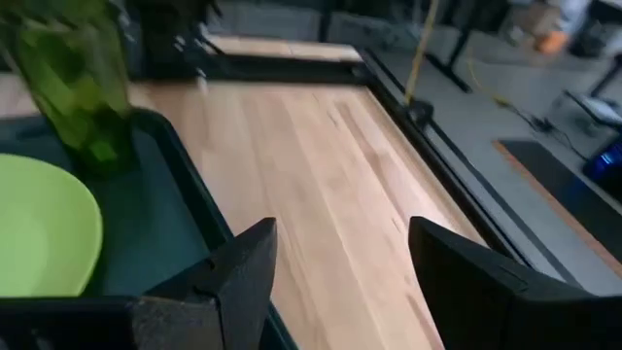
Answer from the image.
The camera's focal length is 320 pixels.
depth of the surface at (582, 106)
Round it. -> 10 ft
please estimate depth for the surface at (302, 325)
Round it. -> 1 ft
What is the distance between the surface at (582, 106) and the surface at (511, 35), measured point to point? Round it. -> 5 ft
